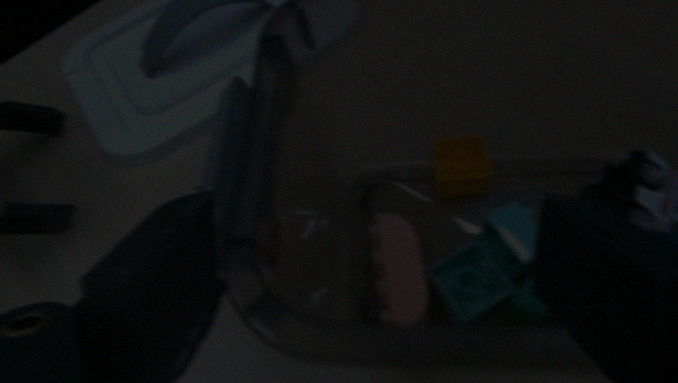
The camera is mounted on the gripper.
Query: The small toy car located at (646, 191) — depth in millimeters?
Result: 217 millimeters
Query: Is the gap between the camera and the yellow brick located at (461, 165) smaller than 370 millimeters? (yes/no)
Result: yes
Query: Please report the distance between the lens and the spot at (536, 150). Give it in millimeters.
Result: 288 millimeters
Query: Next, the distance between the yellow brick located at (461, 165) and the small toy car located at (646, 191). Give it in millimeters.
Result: 94 millimeters
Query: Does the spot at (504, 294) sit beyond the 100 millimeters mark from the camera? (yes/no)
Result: yes
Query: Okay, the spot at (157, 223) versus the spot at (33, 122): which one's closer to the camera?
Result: the spot at (157, 223)
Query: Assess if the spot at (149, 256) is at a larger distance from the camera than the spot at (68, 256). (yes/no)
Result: no
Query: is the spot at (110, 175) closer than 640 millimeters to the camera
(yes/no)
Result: yes
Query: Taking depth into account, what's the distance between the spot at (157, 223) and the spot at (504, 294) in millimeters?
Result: 189 millimeters
